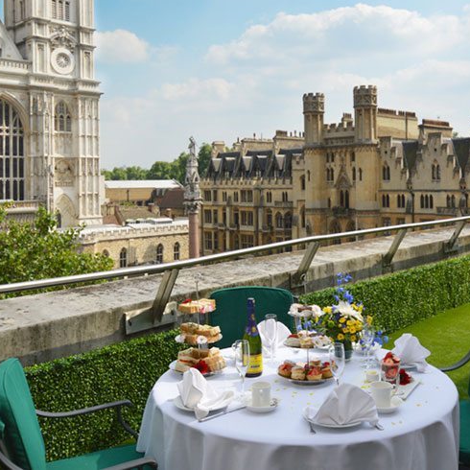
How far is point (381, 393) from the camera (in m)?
3.508
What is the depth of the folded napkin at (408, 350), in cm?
432.0
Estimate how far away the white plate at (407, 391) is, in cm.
380.5
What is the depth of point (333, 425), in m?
3.230
